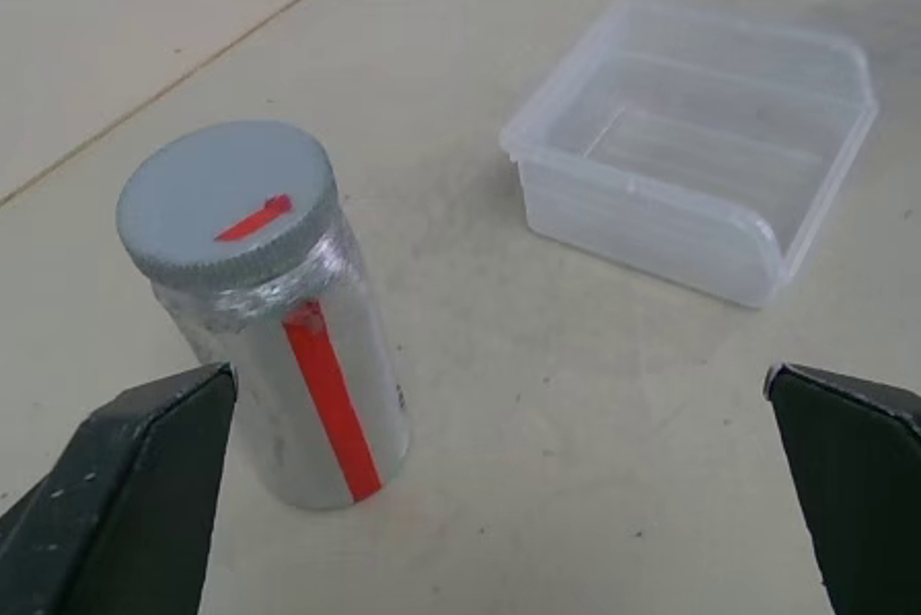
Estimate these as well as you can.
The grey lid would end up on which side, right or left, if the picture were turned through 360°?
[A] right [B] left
B
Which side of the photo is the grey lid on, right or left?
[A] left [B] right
A
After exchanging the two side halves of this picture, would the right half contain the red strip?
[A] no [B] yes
B
